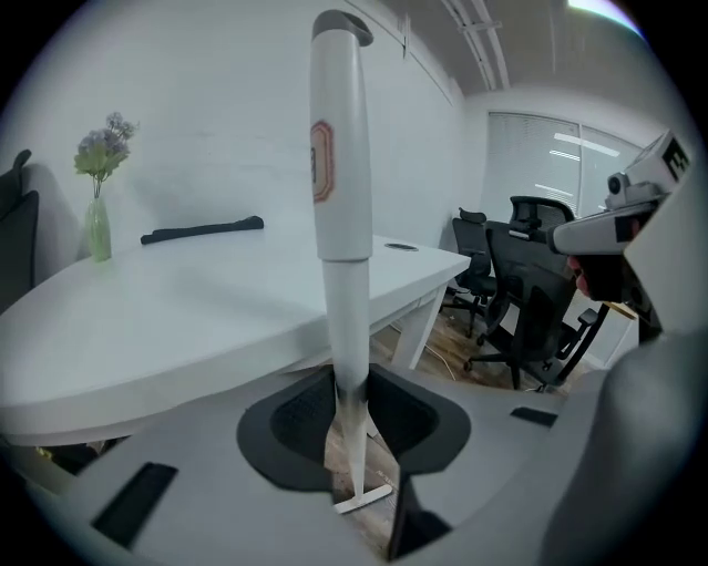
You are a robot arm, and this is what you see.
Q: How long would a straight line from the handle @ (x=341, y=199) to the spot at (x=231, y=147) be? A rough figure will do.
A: 65 cm
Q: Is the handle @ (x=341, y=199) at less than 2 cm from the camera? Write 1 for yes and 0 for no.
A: 0
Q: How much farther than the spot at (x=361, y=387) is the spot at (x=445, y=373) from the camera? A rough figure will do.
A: 83 cm
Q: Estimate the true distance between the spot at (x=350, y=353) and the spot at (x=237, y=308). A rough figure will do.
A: 7 cm
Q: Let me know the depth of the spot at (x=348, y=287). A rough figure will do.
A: 7 cm
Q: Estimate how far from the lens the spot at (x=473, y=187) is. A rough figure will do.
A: 160 cm
